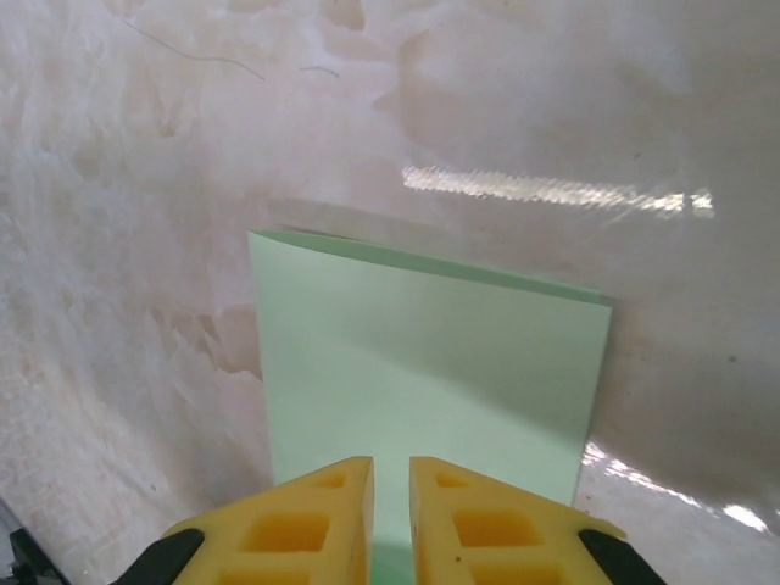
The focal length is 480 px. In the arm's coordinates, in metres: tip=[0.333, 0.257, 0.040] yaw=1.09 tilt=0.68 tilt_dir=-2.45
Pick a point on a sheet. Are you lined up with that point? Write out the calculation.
Sheet: pixel (427, 354)
Going straight down, the gripper lands at: (463, 424)
Gap right in the image ≈ -0.009 m
Gap up in the image ≈ 0.015 m
Image right, in the arm's axes = (cos(yaw), sin(yaw)) = (cos(1.09), sin(1.09)) = (0.462, 0.887)
Image up, in the arm's axes = (-sin(yaw), cos(yaw)) = (-0.887, 0.462)
Move = gap right * image right + gap up * image up = -0.009 * (0.462, 0.887) + 0.015 * (-0.887, 0.462) = (-0.017, -0.001) m
Target = tip + move = (0.333, 0.257) + (-0.017, -0.001) = (0.316, 0.256) m
Length of the move = sqrt((-0.017)^2 + (-0.001)^2) = 0.017 m
Lined up (within 0.02 m)? 0.017 < 0.02, so yes
